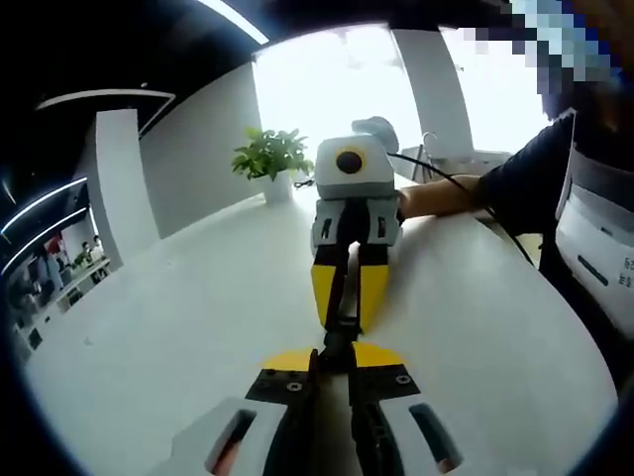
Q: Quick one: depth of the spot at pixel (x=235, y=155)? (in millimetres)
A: About 2239 millimetres.
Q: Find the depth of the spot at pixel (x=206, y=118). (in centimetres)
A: 205 centimetres from the camera.
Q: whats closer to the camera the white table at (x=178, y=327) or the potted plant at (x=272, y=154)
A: The white table is nearer.
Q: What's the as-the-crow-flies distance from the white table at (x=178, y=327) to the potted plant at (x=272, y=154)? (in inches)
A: About 31 inches, straight-line.
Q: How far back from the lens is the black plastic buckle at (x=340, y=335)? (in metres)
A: The camera is 0.13 metres from the black plastic buckle at (x=340, y=335).
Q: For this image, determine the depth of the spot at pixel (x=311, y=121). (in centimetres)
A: Its depth is about 202 centimetres.
